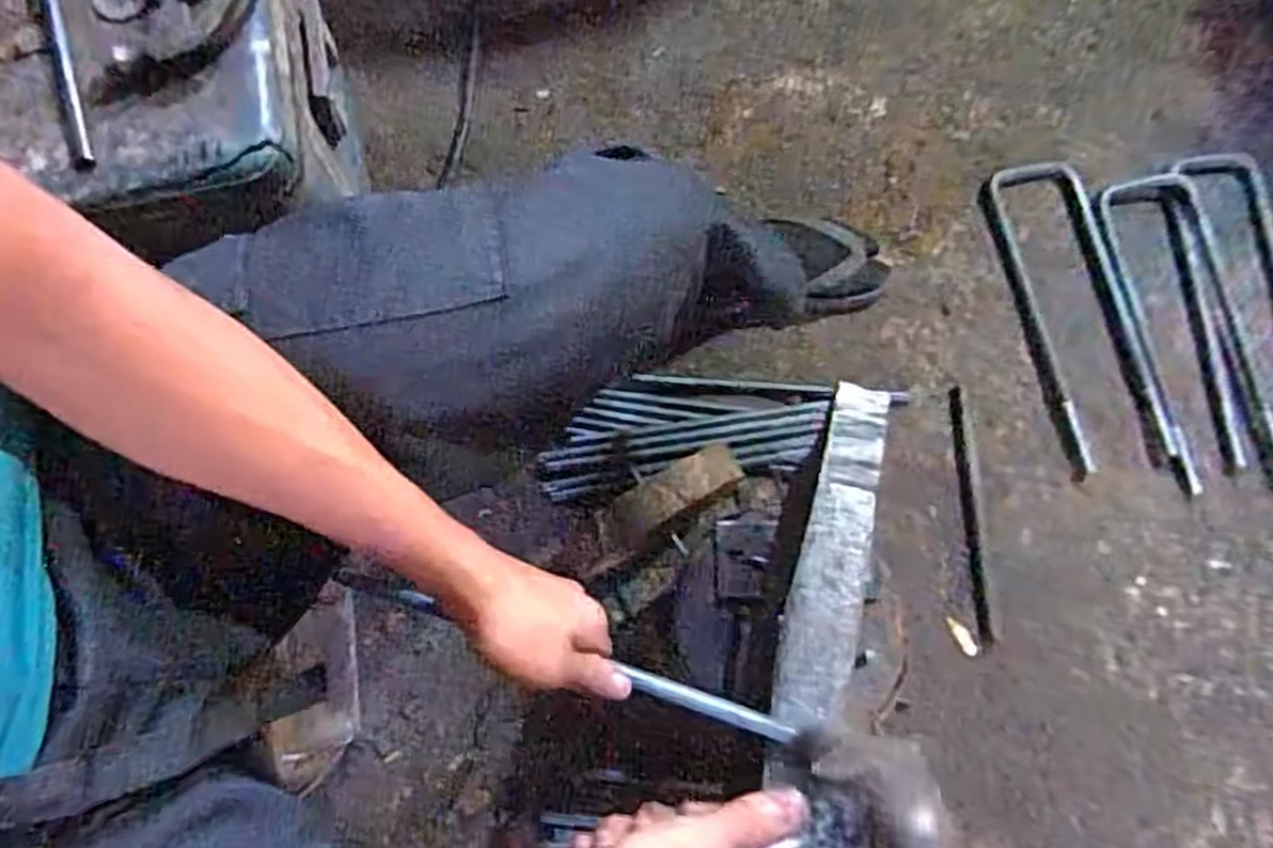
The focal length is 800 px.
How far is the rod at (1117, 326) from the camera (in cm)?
89.9
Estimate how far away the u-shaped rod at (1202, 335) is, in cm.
90.1
